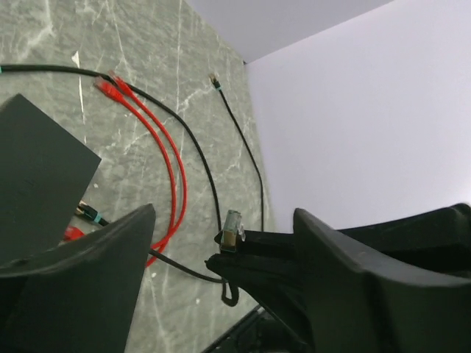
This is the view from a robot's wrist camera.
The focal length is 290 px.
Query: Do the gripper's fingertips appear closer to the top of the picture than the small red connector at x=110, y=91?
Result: no
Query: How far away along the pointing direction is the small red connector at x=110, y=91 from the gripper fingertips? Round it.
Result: 25cm
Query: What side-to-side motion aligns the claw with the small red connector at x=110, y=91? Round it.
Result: 16cm to the left
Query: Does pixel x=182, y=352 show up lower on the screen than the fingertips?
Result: yes
